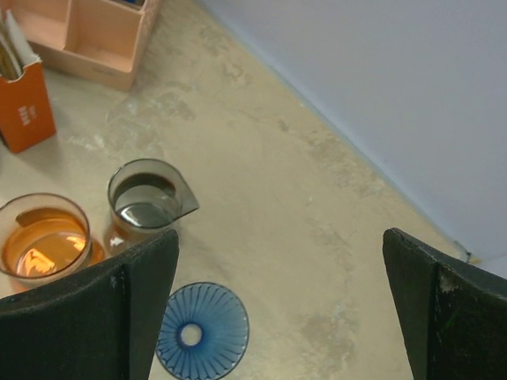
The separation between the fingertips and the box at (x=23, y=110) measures 35.8 centimeters.
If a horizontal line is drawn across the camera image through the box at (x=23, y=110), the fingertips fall below it.
